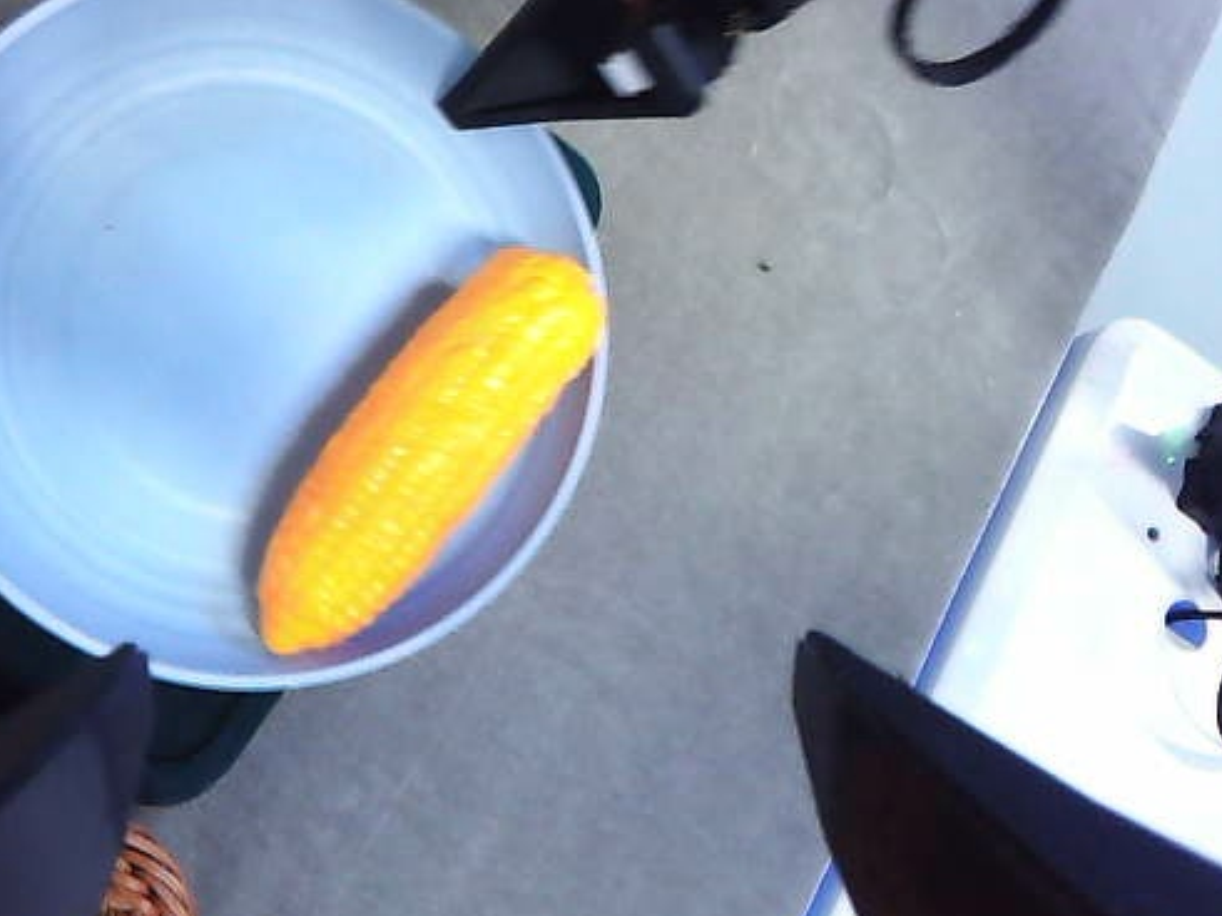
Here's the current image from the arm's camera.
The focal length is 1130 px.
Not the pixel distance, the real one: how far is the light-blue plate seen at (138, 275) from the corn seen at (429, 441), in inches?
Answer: 4.4in
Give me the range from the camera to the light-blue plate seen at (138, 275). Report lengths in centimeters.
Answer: 36.7cm
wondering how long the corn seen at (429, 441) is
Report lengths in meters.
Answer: 0.153m
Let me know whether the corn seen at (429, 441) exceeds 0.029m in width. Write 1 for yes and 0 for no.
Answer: 1
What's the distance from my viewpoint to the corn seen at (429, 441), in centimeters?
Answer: 34.0cm
